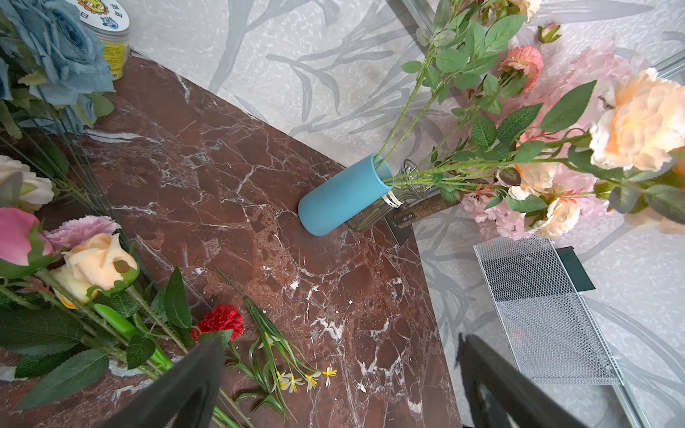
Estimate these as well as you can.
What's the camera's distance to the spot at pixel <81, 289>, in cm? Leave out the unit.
23.5
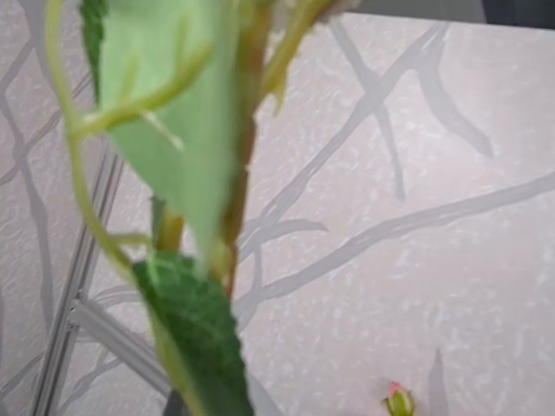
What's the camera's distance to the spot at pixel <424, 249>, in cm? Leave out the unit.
56.7
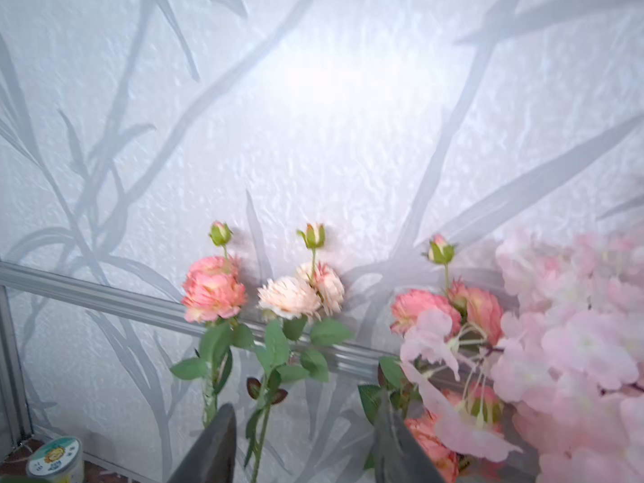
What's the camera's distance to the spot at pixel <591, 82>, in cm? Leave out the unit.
33.9
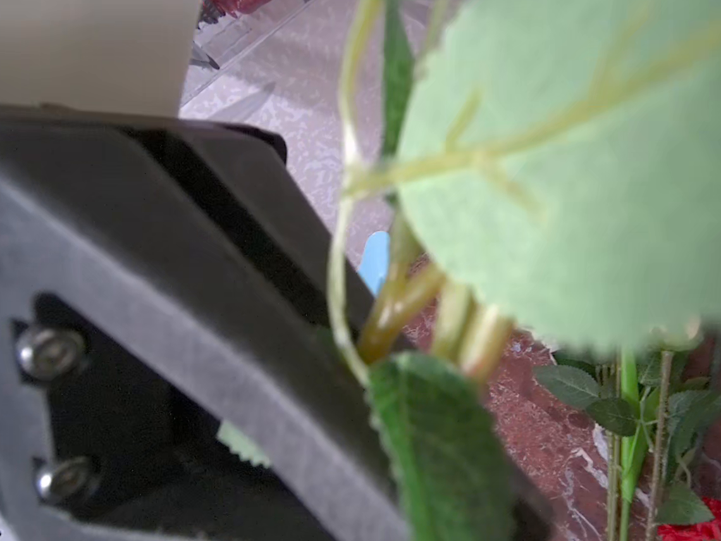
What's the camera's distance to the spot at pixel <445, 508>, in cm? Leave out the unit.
3.9
